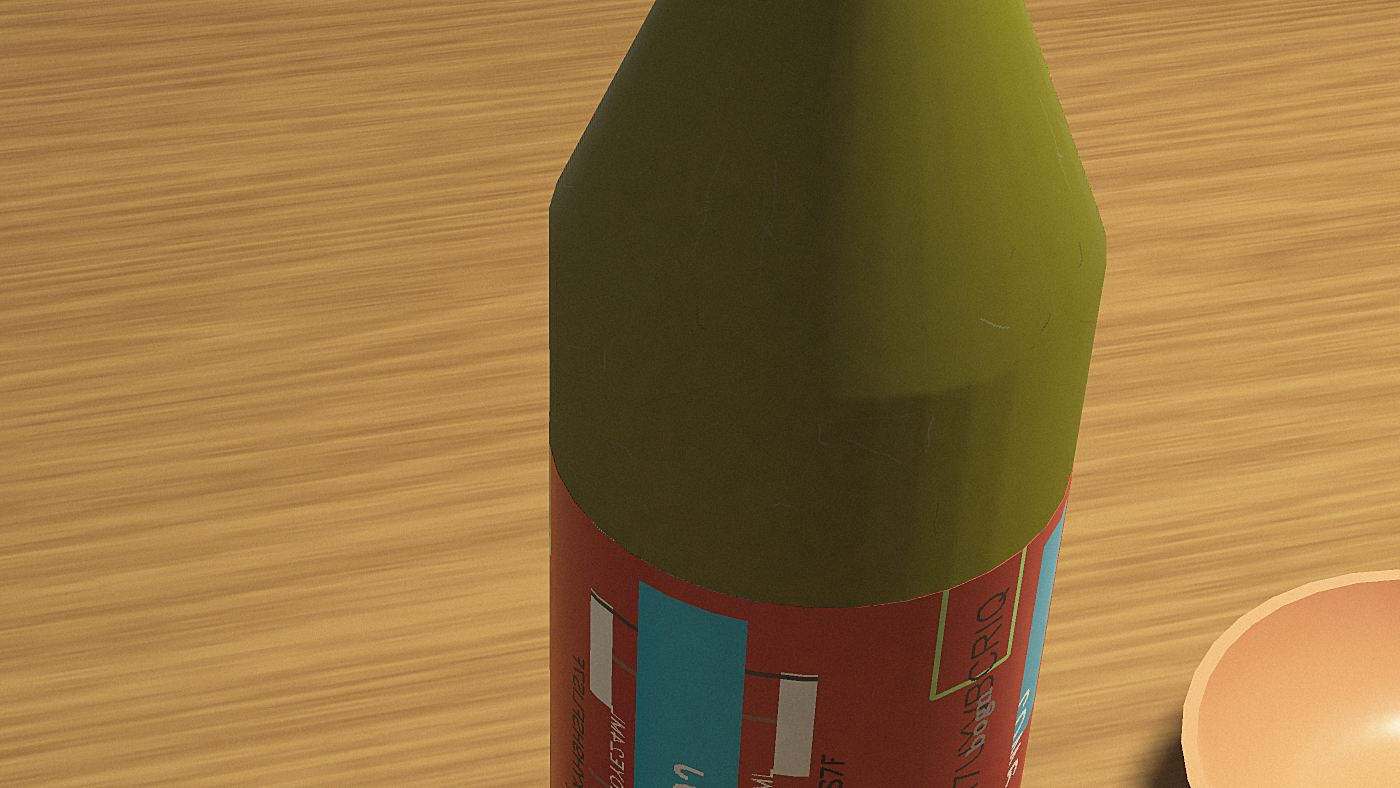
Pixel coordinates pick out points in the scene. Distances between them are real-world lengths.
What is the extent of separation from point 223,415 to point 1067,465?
296mm

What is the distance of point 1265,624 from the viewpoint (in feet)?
1.704

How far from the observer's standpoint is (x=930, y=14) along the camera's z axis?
30.7cm

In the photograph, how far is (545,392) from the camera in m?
0.612

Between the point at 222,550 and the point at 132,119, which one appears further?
the point at 132,119

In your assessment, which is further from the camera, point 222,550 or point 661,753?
point 222,550

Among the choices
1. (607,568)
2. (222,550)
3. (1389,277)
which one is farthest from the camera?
(1389,277)

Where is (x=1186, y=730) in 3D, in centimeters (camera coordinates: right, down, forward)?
(9.4, 6.5, 49.3)

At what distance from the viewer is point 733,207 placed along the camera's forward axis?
0.314 m

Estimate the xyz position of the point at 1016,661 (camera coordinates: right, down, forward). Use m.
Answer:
(0.046, 0.039, 0.368)

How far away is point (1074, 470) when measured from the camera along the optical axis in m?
0.596

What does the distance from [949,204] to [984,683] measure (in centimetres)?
8.1

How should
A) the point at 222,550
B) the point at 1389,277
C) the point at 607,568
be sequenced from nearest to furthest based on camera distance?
the point at 607,568
the point at 222,550
the point at 1389,277

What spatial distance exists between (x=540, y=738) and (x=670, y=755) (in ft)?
0.533

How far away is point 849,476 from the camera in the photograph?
32.6 cm

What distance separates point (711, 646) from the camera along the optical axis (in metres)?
0.348

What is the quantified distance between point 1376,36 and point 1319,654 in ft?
0.946

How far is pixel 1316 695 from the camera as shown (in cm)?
52.6

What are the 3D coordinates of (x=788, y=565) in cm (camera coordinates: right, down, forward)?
(1.2, 2.3, 33.6)

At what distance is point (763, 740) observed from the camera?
357 mm

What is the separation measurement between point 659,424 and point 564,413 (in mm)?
24
